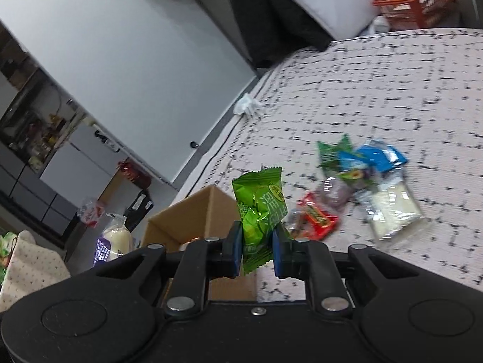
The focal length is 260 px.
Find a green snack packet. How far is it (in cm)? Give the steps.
Position in the image: (261, 205)
Edge pixels: (256, 172), (268, 260)
Size in pixels = sqrt((268 - 256)^2 + (260 - 172)^2) = 89 px
Physical size: about 4.8 cm
Depth = focal length * physical size / size in pixels = 260 * 4.8 / 89 = 14.0 cm
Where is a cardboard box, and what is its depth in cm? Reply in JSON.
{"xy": [209, 213], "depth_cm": 31.6}
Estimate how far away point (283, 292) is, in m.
0.291
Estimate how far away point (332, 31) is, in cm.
53.4
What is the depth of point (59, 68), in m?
1.028
